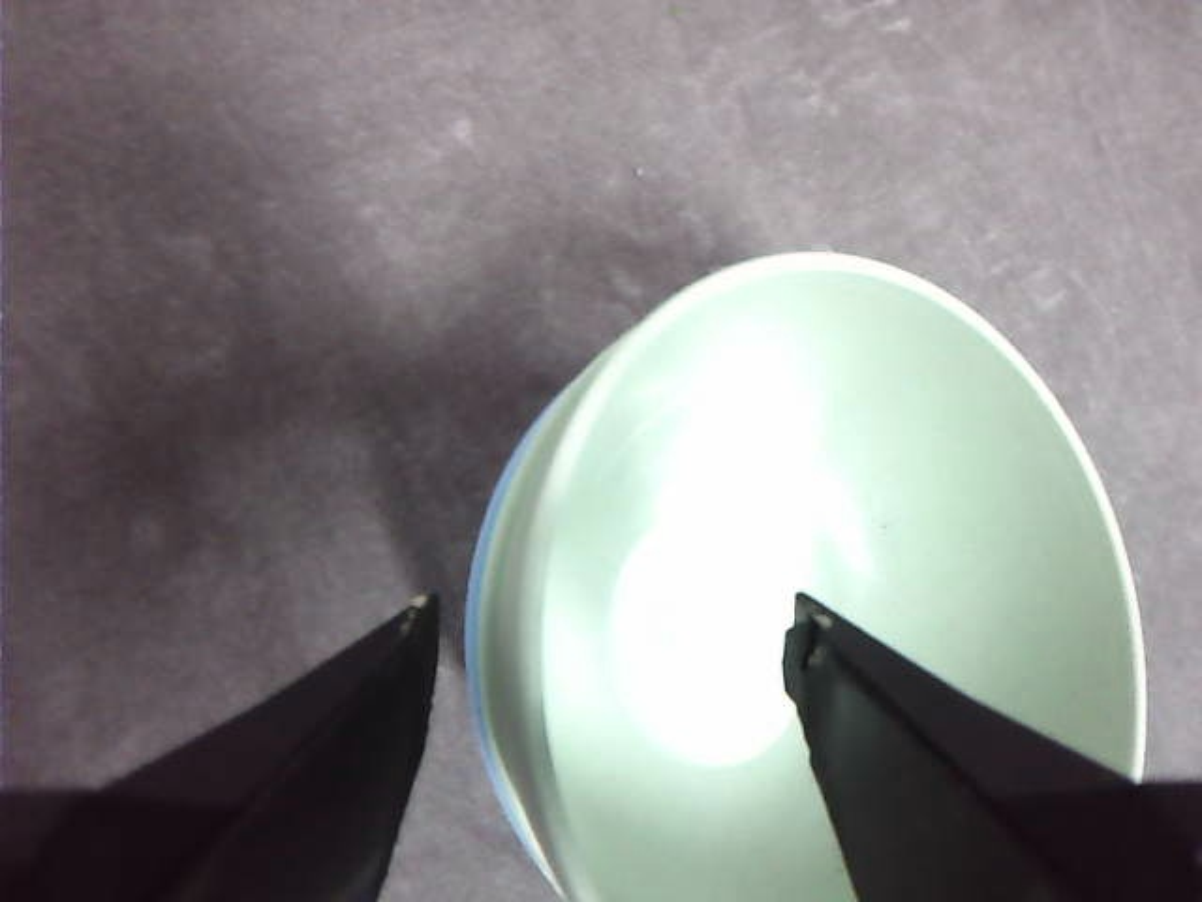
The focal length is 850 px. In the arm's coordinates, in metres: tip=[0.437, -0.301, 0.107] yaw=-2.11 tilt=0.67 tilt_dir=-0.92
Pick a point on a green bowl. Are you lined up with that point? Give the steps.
Green bowl: pixel (846, 508)
Where the gripper would land if it went straight down: (533, 641)
Error right in the image: about 0.079 m
Error up in the image: about 0.033 m
Image right, in the arm's axes = (cos(yaw), sin(yaw)) = (cos(-2.11), sin(-2.11)) = (-0.513, -0.858)
Image up, in the arm's axes = (-sin(yaw), cos(yaw)) = (0.858, -0.513)
Move = error right * image right + error up * image up = 0.079 * (-0.513, -0.858) + 0.033 * (0.858, -0.513) = (-0.012, -0.085) m
Target = tip + move = (0.437, -0.301) + (-0.012, -0.085) = (0.425, -0.386) m
Distance to move = sqrt((-0.012)^2 + (-0.085)^2) = 0.086 m
Lined up (within 0.02 m)? 0.086 >= 0.02, so no
